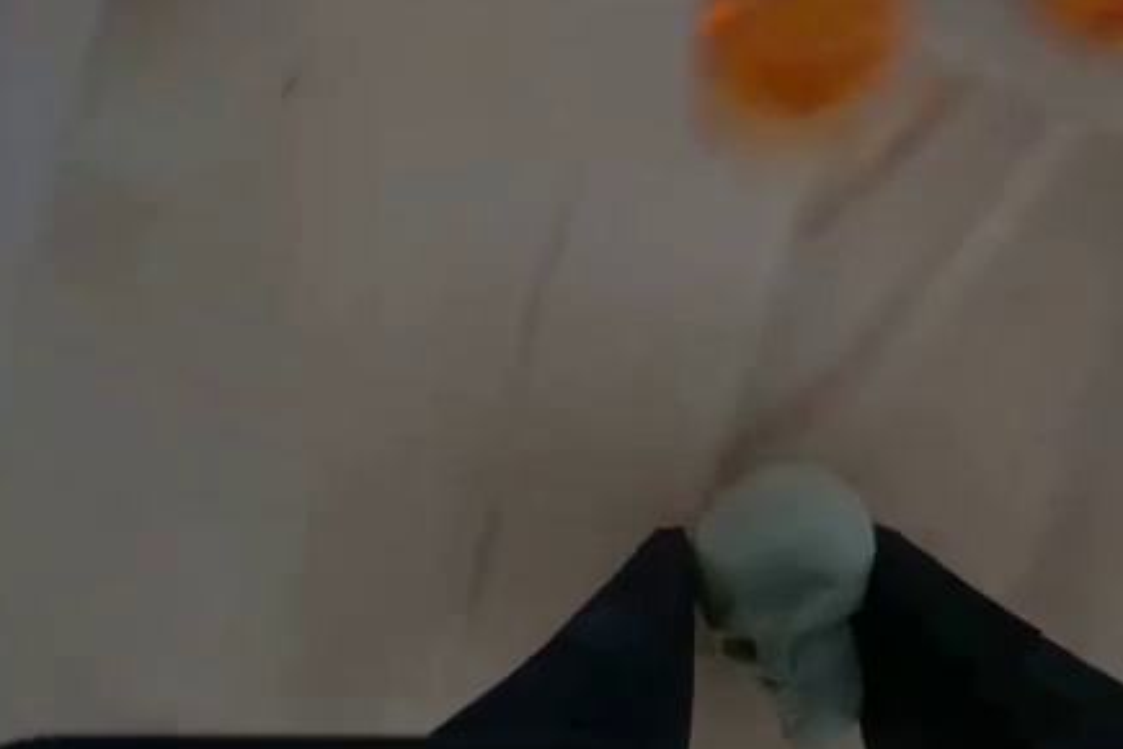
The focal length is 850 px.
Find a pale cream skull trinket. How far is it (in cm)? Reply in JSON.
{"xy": [783, 569], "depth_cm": 9.3}
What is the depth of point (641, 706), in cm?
6.5
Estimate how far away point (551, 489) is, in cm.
11.0
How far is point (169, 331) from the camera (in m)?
0.105
